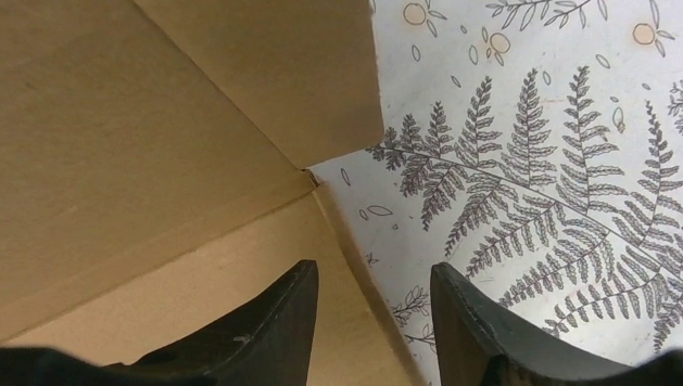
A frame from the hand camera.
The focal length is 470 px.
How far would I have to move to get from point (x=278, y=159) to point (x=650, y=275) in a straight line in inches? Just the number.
5.9
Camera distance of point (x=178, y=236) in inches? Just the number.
6.4
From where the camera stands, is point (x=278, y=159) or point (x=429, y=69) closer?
point (x=278, y=159)
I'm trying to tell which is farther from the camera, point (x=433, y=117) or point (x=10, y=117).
point (x=433, y=117)
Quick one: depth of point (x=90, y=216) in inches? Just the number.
4.4
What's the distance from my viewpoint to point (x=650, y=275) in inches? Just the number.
6.8
